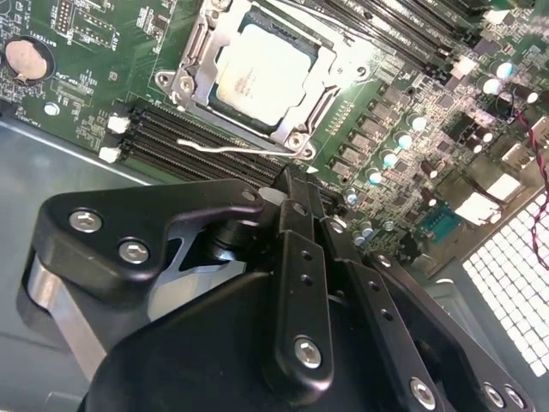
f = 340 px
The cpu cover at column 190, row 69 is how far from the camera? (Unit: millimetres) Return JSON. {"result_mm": 181}
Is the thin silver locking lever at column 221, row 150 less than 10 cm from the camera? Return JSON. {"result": false}
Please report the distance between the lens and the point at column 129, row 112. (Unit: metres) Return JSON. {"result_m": 0.182}
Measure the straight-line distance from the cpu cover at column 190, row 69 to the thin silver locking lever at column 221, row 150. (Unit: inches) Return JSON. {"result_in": 2.0}
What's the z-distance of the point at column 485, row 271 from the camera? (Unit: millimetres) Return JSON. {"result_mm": 200}
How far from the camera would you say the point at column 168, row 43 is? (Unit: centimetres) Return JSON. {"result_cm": 17.8}
